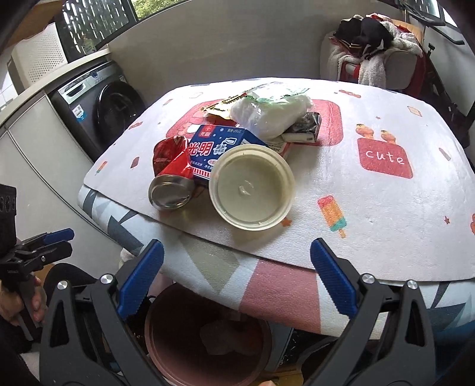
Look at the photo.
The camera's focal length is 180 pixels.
<question>Say which is more distant from the camera: the white plastic lid or the washing machine.</question>
<answer>The washing machine</answer>
<question>Confirm or deny: the white plastic lid is wider than 5 centimetres.</question>
<answer>Yep</answer>
<question>At what distance from the camera does the blue carton appear (centimetres)? A rough figure will do. Spell it out.</question>
<answer>Twenty-three centimetres</answer>
<question>dist the white plastic lid at column 251, row 181 to the washing machine at column 96, row 105 (centimetres)? A rough figure will do. Spell it out.</question>
<answer>Ninety-five centimetres</answer>
